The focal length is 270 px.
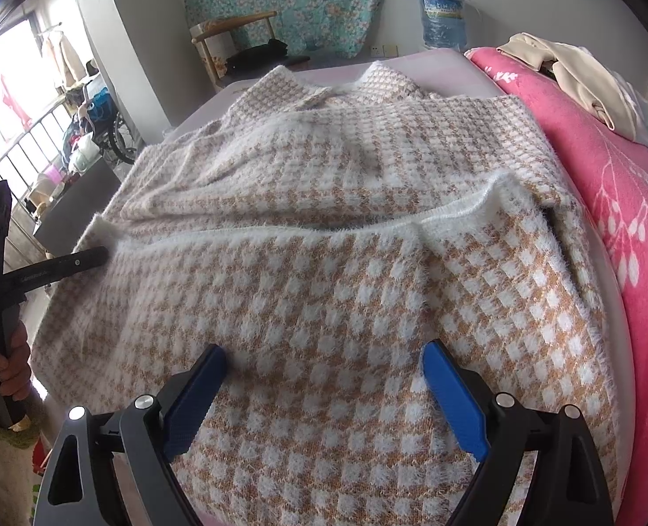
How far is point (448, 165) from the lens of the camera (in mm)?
157

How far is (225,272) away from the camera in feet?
0.420

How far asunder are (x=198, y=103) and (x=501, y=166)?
68.87 inches

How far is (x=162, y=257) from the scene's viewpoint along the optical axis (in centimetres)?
14.6

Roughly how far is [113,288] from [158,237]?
0.179 ft

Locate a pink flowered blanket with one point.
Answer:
[612, 182]

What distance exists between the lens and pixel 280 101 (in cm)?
30.8

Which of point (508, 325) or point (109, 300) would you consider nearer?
point (508, 325)

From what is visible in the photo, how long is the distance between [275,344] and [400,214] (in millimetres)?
87

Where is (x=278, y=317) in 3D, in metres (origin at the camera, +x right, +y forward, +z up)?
(-0.020, 0.115, -0.024)

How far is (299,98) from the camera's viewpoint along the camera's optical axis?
307mm

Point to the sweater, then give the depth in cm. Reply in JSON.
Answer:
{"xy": [326, 204], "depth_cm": 14.2}

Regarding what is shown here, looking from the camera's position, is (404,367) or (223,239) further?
(223,239)

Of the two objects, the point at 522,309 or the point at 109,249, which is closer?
the point at 522,309

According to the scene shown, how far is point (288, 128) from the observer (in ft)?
0.640

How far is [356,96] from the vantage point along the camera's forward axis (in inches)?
10.98

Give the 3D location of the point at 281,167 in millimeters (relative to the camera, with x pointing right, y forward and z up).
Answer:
(-27, 168, 62)

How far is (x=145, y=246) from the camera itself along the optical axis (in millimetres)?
171

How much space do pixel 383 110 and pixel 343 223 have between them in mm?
148
